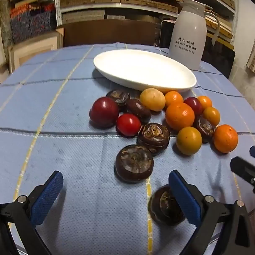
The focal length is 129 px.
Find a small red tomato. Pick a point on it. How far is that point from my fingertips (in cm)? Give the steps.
Where the fingertips would meet: pixel (115, 170), depth ≈ 13.1 cm
Small red tomato: pixel (128, 124), depth ≈ 16.0 cm
Forward = object depth - fingertip depth = 16.0 - 13.1 = 2.9 cm
Right of the fingertips ≈ 1.6 cm
Down from the fingertips ≈ -4.9 cm
Straight-line distance = sqrt(forward^2 + right^2 + down^2) = sqrt(2.9^2 + 1.6^2 + (-4.9)^2) = 5.9 cm
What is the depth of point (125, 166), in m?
0.125
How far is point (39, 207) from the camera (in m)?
0.065
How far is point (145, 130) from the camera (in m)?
0.158
